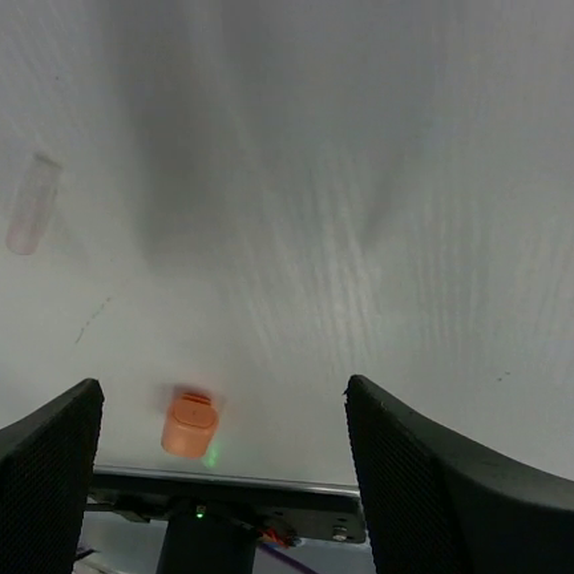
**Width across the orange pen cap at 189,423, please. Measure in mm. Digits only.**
22

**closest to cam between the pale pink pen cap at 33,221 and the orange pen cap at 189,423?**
pale pink pen cap

